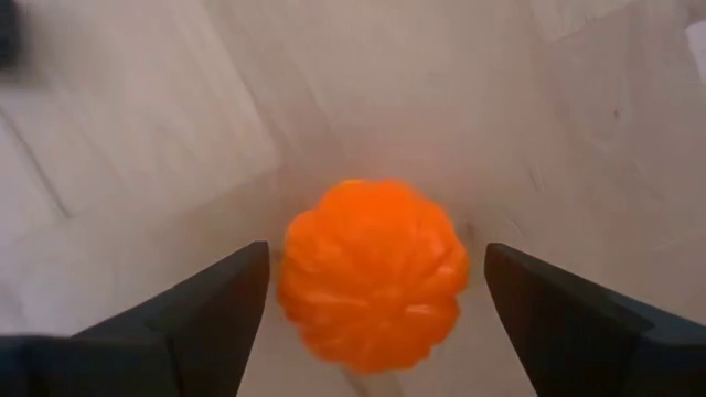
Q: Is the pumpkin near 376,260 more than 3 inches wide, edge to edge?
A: No
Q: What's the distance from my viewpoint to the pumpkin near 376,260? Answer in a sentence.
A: I'd estimate 3.3 inches.
